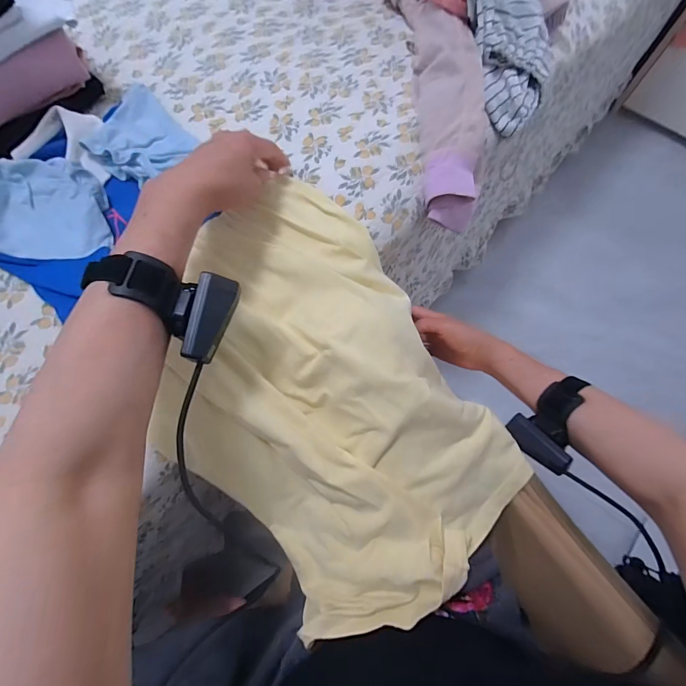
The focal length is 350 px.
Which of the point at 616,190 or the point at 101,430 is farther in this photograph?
the point at 616,190

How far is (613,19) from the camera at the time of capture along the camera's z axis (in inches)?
21.54

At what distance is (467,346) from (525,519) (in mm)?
200

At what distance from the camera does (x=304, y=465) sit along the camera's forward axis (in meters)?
0.337

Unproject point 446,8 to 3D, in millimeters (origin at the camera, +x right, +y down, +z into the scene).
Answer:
(127, -409, 433)

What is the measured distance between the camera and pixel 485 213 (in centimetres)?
67.1

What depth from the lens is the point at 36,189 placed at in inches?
15.90

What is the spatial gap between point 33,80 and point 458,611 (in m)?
0.747

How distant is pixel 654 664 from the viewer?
295 millimetres

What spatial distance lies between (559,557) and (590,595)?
0.034 m

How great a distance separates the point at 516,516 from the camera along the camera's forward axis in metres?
0.383

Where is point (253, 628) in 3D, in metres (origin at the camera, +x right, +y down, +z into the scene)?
(-0.106, 0.340, 0.422)

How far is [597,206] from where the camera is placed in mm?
1020

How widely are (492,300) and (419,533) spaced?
846 mm

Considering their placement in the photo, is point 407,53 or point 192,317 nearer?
point 192,317

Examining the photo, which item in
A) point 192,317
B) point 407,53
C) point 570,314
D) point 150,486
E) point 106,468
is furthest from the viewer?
point 570,314

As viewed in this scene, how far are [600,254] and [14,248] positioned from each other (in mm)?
1245

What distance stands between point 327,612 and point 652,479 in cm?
31.0

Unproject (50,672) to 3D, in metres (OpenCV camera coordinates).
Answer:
(-0.116, 0.131, 0.141)

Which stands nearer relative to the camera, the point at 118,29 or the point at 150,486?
the point at 150,486

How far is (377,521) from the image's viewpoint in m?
0.347

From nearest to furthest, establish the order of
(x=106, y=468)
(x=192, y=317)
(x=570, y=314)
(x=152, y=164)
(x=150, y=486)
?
(x=106, y=468), (x=192, y=317), (x=150, y=486), (x=152, y=164), (x=570, y=314)

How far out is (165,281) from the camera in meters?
0.256
